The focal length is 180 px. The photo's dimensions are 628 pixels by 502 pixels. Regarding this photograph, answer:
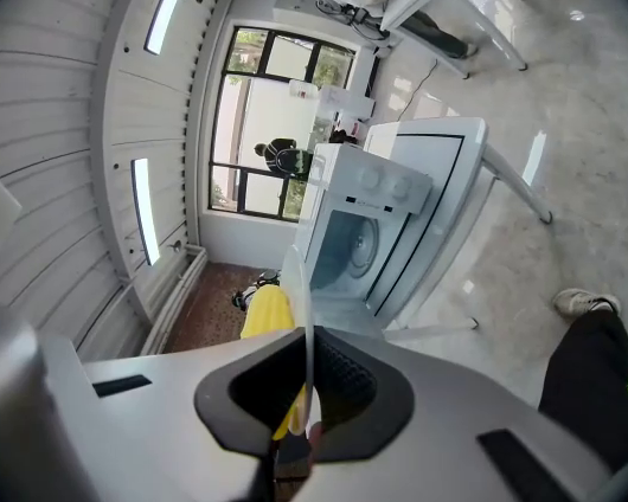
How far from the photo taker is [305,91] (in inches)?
79.17

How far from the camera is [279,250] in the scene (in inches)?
152.31

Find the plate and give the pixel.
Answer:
(300, 297)

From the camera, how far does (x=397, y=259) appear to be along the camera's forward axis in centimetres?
49.5

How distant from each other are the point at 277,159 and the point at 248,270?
253.5 cm

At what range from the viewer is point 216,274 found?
344.4cm

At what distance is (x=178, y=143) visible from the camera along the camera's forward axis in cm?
212.7

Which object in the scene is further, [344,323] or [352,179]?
[344,323]

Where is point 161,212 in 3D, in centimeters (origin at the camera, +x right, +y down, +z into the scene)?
(-230.7, -55.4, 219.8)

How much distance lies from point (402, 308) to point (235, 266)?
384.3cm

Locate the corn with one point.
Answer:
(268,311)

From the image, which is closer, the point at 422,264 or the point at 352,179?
the point at 352,179

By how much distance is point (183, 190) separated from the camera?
268.8 cm

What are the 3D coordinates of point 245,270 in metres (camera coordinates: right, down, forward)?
(-1.489, 0.437, 3.787)

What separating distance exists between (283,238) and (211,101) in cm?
289.2

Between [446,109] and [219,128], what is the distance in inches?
132.29

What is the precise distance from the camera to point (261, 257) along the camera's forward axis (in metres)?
3.90

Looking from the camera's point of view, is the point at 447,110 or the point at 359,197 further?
the point at 447,110

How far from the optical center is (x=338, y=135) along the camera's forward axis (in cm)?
227.7
